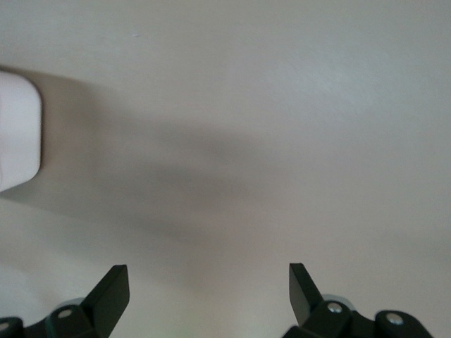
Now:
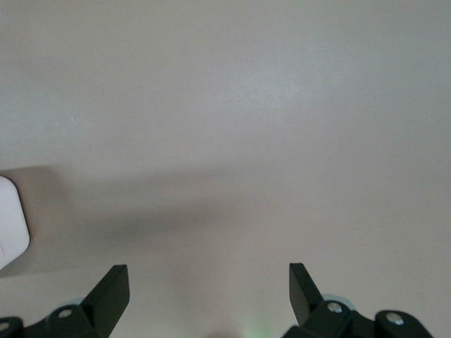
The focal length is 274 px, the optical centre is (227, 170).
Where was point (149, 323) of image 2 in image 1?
[141, 310]
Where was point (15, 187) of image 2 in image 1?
[40, 99]
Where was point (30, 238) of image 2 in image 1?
[40, 166]
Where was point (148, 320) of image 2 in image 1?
[141, 307]
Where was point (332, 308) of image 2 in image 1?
on the gripper
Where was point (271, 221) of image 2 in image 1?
[336, 258]
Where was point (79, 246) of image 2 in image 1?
[93, 196]
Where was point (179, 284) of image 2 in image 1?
[191, 285]
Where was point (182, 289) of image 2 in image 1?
[193, 290]
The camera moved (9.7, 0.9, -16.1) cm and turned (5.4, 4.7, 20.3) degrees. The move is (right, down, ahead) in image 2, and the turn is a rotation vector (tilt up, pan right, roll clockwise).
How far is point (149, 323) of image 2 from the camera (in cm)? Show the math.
Same point in image 1: (141, 310)
Lens distortion: small
With the camera's turn undone = (141, 310) rotated by (-5.4, -4.7, -20.3) degrees = (174, 375)
Parallax in y = 375 - 323 = 52 px
Pixels from centre = 375 - 170 = 205 px
Depth = (focal length * move down - pixels from centre * move ahead) / parallax = (274 * 0.9 - 205 * (-16.1)) / 52 = (246.6 - (-3300.5)) / 52 = 3547.1 / 52 = 68.2 cm
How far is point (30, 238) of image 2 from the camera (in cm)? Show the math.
Same point in image 1: (40, 166)
Lens distortion: small
With the camera's turn undone = (40, 166) rotated by (-5.4, -4.7, -20.3) degrees = (18, 266)
Parallax in y = 266 - 238 = 28 px
Pixels from centre = 266 - 170 = 96 px
Depth = (focal length * move down - pixels from centre * move ahead) / parallax = (274 * 0.9 - 96 * (-16.1)) / 28 = (246.6 - (-1545.6)) / 28 = 1792.2 / 28 = 64.0 cm
